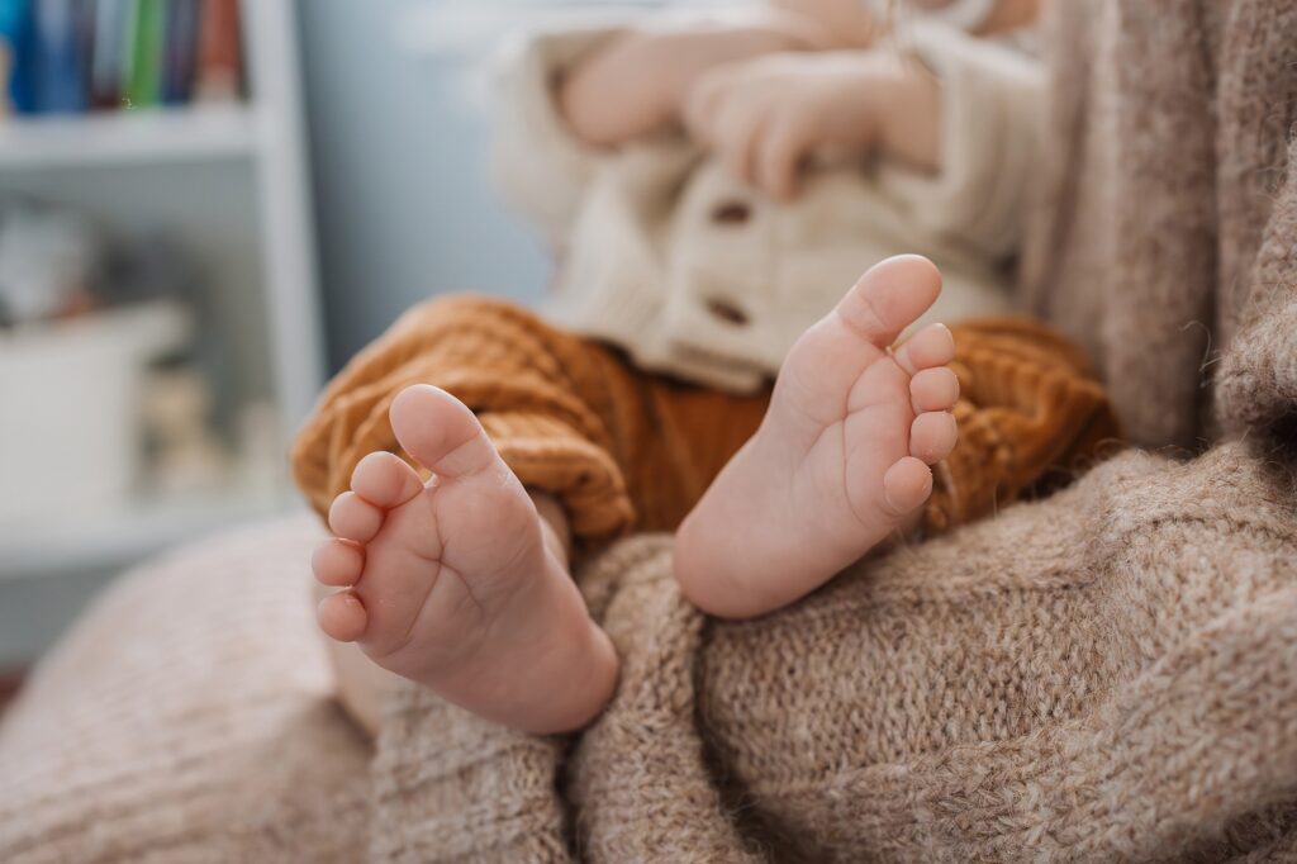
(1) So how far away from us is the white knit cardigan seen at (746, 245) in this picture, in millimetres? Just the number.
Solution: 674
